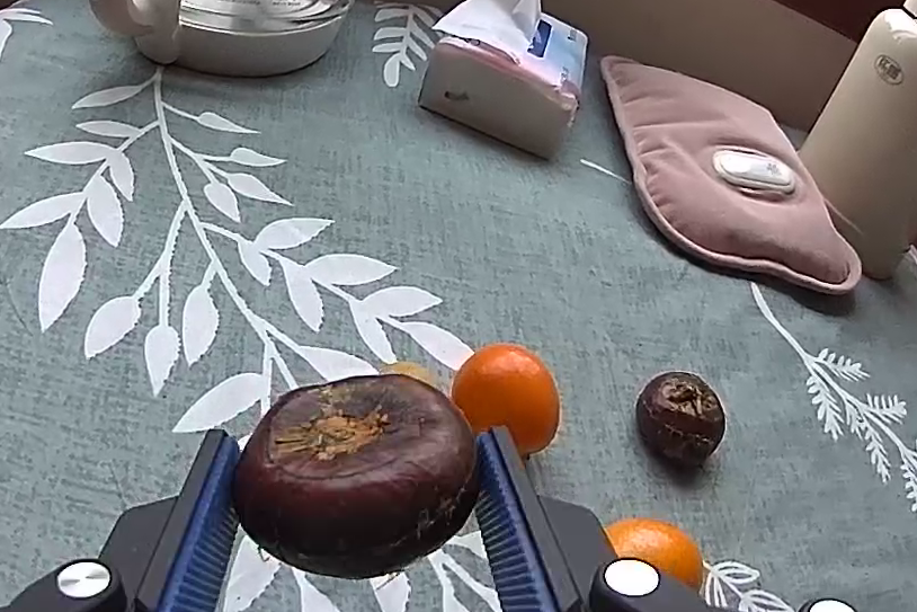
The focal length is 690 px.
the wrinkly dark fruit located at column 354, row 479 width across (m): 0.038
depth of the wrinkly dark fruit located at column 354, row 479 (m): 0.099
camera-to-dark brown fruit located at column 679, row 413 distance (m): 0.247
